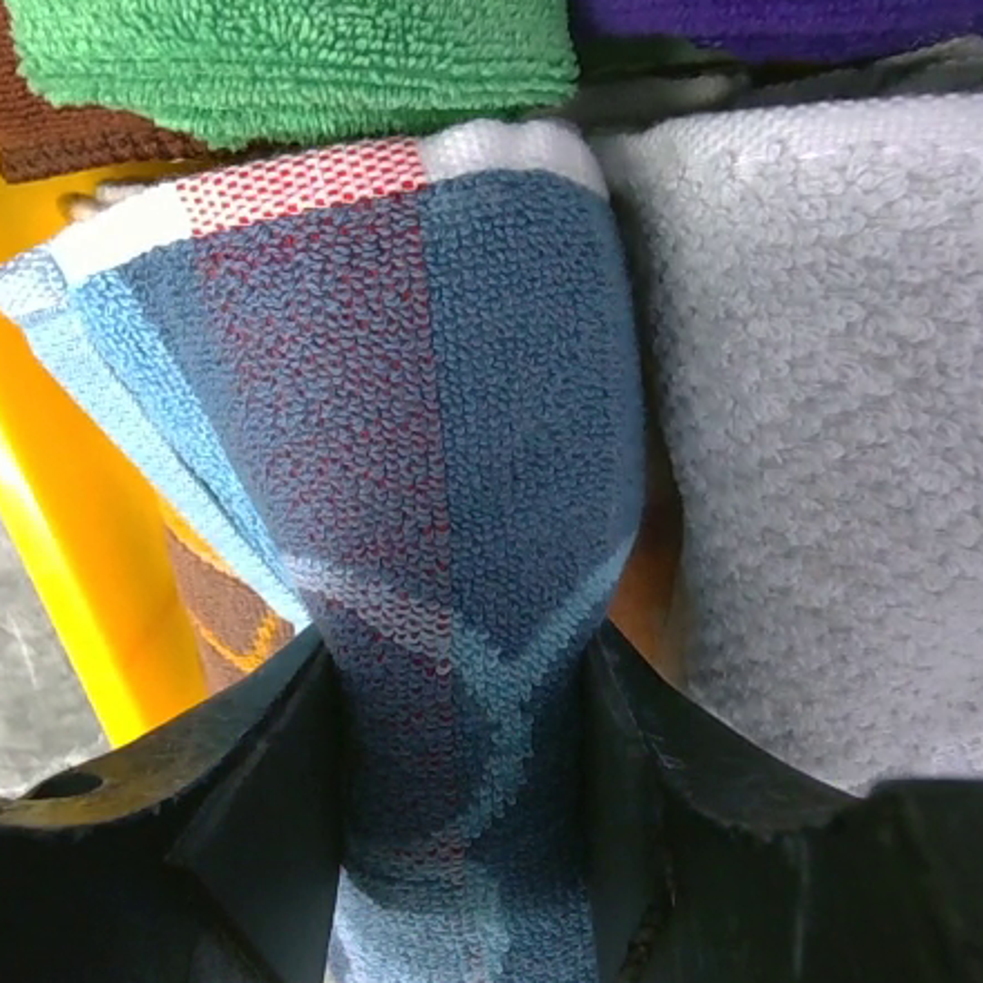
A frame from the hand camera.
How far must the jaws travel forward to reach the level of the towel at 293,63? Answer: 0.4 in ahead.
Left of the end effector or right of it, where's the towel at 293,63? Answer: Left, that's it.
